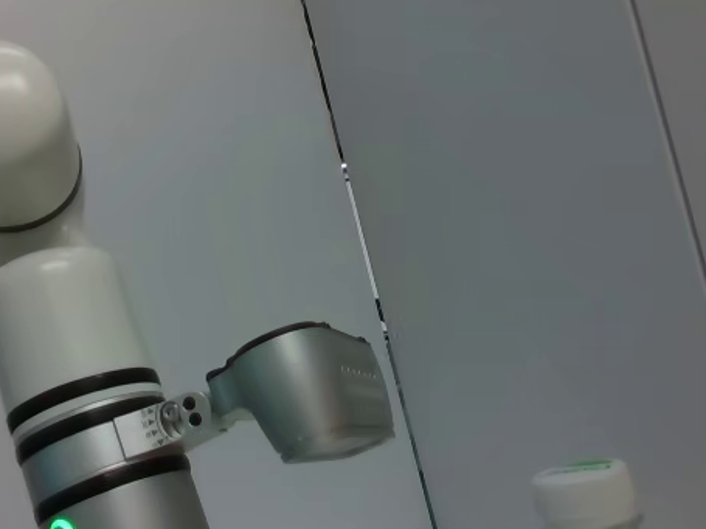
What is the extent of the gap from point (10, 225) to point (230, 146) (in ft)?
1.800

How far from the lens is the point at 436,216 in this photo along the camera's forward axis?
2.732ft

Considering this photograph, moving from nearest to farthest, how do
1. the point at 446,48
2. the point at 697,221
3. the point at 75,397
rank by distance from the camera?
the point at 75,397 < the point at 697,221 < the point at 446,48

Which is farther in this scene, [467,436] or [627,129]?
[467,436]

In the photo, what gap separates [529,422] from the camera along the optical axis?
770 millimetres

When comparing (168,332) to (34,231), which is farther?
(168,332)

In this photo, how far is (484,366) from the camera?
2.659ft

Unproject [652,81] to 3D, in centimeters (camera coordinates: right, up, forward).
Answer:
(18.6, 11.4, 60.0)

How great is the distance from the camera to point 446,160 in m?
0.806

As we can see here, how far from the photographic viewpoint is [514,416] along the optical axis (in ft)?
2.584

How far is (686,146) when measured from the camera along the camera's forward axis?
587 mm

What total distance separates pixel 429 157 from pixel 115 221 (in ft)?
0.947

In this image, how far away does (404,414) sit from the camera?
0.939 m

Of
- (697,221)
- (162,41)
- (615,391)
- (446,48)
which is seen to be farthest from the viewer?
(162,41)

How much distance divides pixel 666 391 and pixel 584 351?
7.6 cm

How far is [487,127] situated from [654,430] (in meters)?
0.261

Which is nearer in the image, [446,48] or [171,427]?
[171,427]

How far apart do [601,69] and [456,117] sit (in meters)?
0.167

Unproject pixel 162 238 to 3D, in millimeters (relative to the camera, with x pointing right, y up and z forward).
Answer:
(-177, 25, 866)

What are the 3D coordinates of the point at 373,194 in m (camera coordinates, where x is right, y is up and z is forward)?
(0.020, 0.068, 0.918)

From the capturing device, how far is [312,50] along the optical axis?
96.8 centimetres

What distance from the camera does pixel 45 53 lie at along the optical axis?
0.854 meters

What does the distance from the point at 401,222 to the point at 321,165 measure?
0.118m
